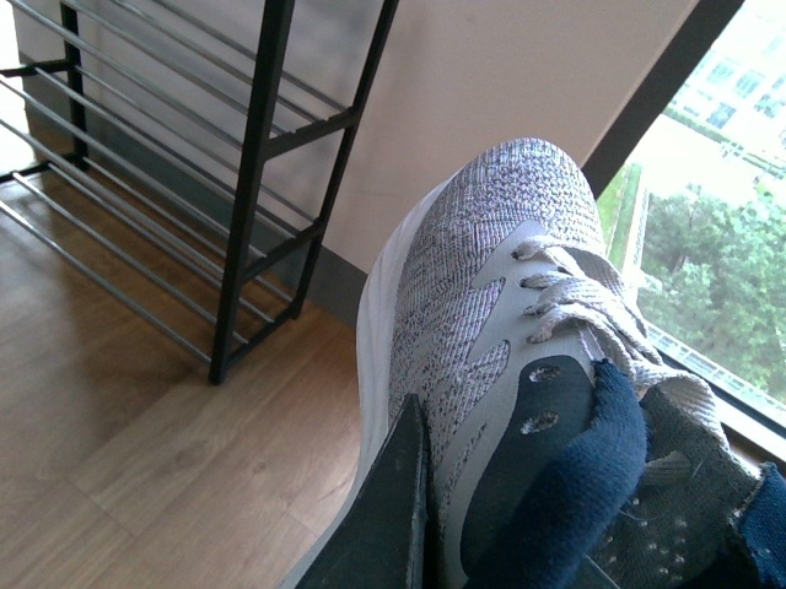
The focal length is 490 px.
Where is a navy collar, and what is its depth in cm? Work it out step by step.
Location: (577, 491)
Opposite edges: (538, 475), (613, 520)
Size in the image = sqrt((613 - 538)**2 + (520 - 475)**2) = 87 px
True size ~ 1.0 cm
Depth = focal length * true size / size in the image = 490 * 1.0 / 87 = 5.6 cm
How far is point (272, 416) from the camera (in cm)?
74.5
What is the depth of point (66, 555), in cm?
55.6
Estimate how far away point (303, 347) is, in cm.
85.9
